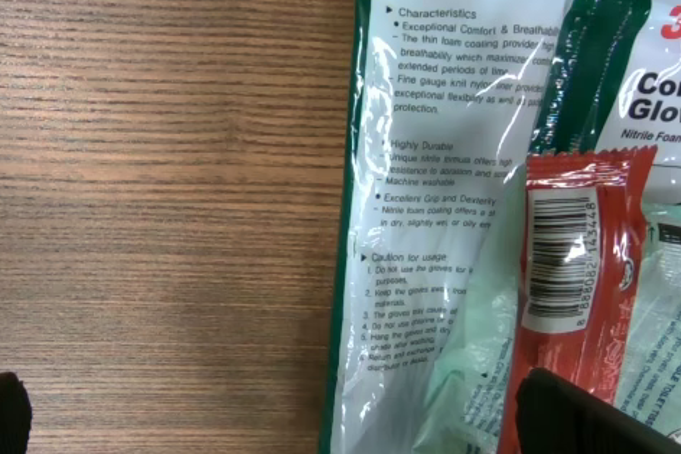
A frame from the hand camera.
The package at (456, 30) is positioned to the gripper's right.
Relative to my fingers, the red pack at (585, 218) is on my right.
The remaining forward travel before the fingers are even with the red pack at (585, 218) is 19 millimeters.
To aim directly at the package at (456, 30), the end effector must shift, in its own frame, up.
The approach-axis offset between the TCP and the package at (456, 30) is 64 millimeters.
